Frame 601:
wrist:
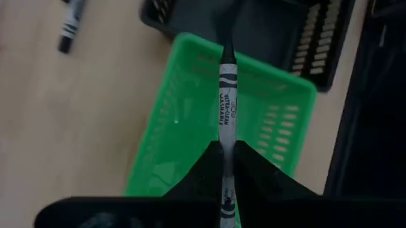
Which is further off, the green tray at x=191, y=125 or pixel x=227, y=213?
the green tray at x=191, y=125
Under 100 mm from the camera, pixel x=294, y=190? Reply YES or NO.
YES
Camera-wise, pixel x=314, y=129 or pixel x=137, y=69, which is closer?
pixel x=137, y=69
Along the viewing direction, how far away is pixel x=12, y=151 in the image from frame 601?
roughly 181 mm
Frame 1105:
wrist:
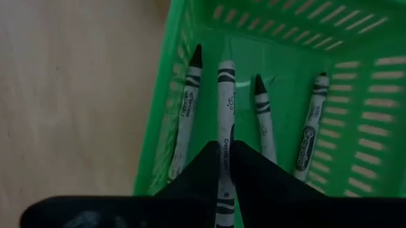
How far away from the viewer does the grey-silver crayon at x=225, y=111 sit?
roughly 105 mm
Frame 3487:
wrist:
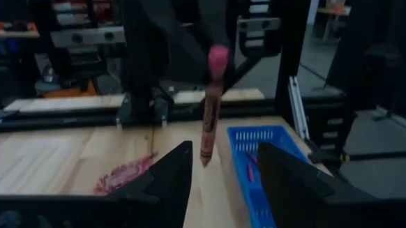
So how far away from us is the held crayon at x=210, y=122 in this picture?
roughly 137 mm
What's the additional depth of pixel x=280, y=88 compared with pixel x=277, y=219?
roughly 484 mm
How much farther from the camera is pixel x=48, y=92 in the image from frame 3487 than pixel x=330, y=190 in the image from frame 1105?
1724 mm
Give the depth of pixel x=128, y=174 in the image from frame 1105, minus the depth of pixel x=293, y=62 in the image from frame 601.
-90 mm
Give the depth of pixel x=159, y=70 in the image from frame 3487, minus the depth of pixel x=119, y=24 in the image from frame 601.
-43 mm
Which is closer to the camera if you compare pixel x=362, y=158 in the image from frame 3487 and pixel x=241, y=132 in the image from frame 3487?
pixel x=241, y=132 in the image from frame 3487
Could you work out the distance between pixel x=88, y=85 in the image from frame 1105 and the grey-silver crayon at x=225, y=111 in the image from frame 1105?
roughly 79 mm
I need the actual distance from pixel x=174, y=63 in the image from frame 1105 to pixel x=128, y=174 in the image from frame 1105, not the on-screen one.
roughly 81 mm
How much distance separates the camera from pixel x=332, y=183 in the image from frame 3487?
roughly 65 mm
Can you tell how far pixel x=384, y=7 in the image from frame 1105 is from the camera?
roughly 89 mm
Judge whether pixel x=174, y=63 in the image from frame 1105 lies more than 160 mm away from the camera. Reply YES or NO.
NO
